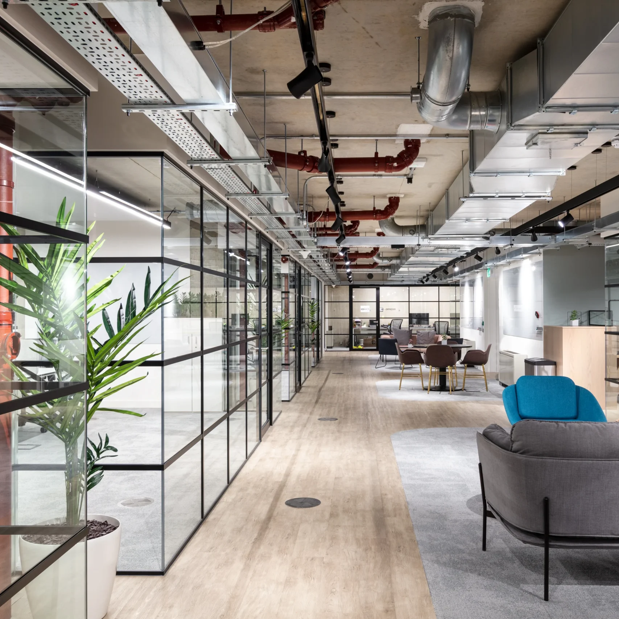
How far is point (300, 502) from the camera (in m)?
4.465
